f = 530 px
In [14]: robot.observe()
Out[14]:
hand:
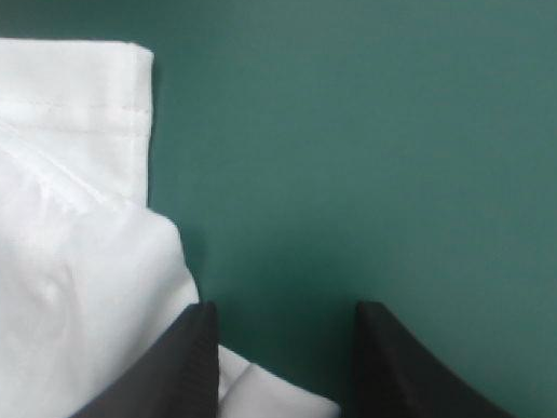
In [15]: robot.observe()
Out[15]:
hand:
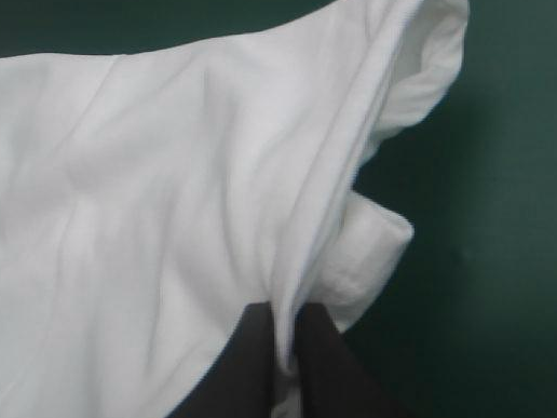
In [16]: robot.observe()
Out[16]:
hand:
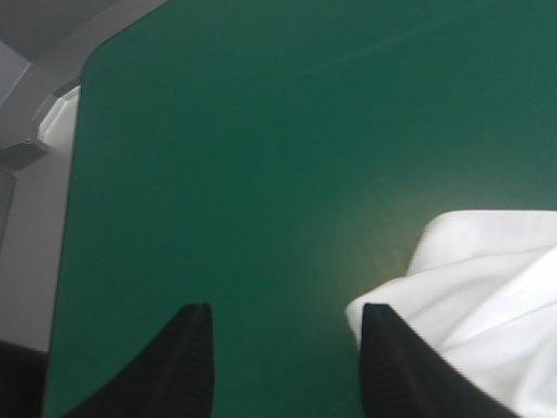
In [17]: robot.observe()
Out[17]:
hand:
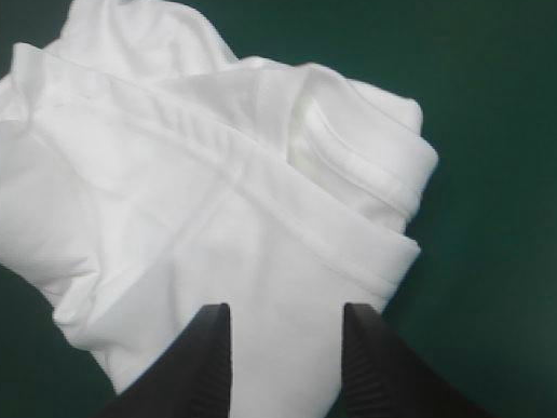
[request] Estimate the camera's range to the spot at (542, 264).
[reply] ~18.7 cm
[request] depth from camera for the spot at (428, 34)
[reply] ~24.3 cm
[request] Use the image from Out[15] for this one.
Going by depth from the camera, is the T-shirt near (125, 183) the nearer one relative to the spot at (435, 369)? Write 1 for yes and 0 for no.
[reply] 0
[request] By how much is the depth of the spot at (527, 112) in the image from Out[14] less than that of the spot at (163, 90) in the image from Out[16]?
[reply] 29.0 cm
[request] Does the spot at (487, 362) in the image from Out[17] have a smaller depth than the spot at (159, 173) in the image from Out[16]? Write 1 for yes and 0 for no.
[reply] 1
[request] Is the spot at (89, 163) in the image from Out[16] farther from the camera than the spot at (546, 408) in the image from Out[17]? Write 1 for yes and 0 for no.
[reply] 1
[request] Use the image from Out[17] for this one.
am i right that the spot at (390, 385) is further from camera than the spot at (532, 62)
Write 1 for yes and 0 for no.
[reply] 0
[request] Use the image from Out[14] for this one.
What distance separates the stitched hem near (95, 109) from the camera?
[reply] ~14.7 cm
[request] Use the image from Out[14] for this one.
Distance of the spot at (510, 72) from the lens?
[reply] ~14.4 cm
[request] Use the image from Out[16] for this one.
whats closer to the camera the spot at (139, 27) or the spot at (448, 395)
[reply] The spot at (448, 395)
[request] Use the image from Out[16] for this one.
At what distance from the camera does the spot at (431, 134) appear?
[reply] ~28.1 cm
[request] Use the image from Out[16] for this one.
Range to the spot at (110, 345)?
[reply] ~33.5 cm
